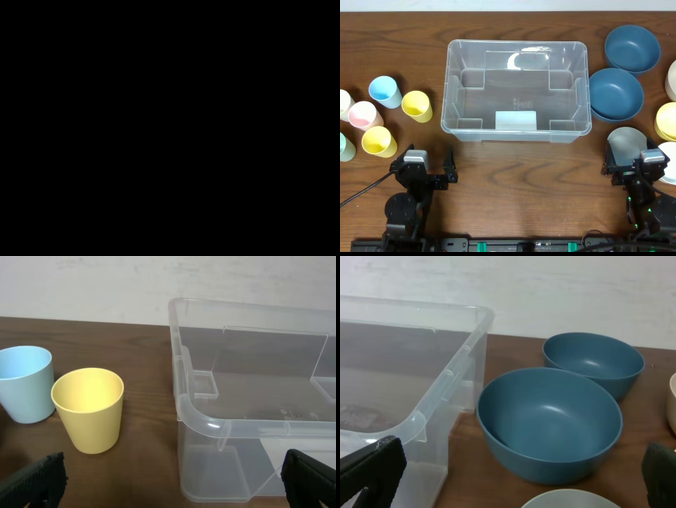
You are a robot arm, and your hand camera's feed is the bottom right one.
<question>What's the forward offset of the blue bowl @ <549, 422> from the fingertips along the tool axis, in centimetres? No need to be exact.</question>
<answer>About 22 cm along the axis.</answer>
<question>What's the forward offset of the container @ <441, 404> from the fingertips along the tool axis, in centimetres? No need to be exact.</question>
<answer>About 10 cm along the axis.</answer>
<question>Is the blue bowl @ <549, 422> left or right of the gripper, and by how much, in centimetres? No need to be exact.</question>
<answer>4 cm to the right to line up with the blue bowl @ <549, 422>.</answer>
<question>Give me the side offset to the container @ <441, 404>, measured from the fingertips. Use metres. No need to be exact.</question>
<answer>It's 0.06 m to the left.</answer>
